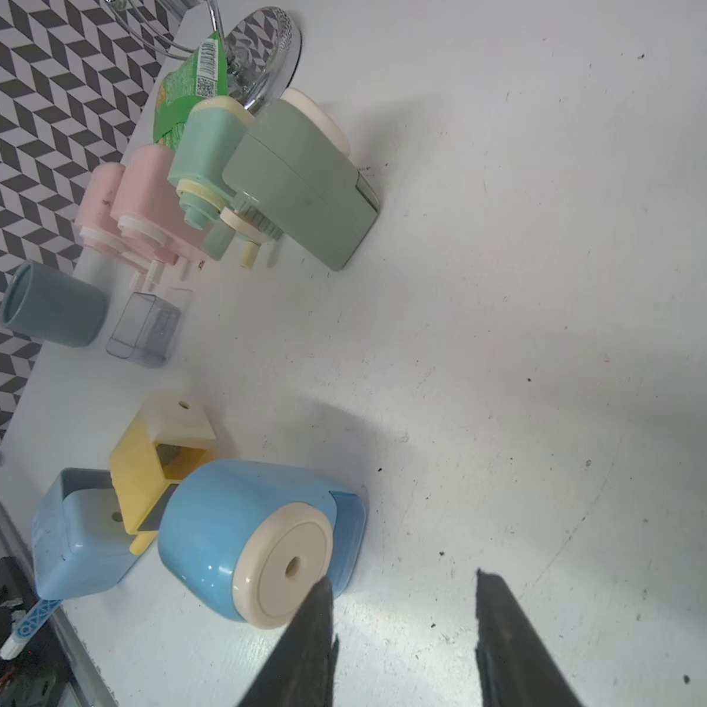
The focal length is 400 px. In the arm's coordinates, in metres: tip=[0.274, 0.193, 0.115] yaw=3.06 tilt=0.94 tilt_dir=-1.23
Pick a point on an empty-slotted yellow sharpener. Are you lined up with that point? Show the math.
Empty-slotted yellow sharpener: at (138, 466)
Where the gripper would land if it went straight down: (491, 560)
Offset right in the picture ≈ -0.213 m
Offset up in the picture ≈ 0.045 m
Picture right, in the arm's axes = (cos(yaw), sin(yaw)) = (cos(3.06), sin(3.06)) = (-0.997, 0.082)
Picture up, in the arm's axes = (-sin(yaw), cos(yaw)) = (-0.082, -0.997)
Move = offset right × picture right + offset up × picture up = -0.213 × (-0.997, 0.082) + 0.045 × (-0.082, -0.997) = (0.209, -0.062) m
Target = tip + move = (0.274, 0.193) + (0.209, -0.062) = (0.483, 0.131) m
Distance to move = √(0.209² + (-0.062)²) = 0.218 m
Lined up (within 0.02 m)? 0.218 ≥ 0.02, so no
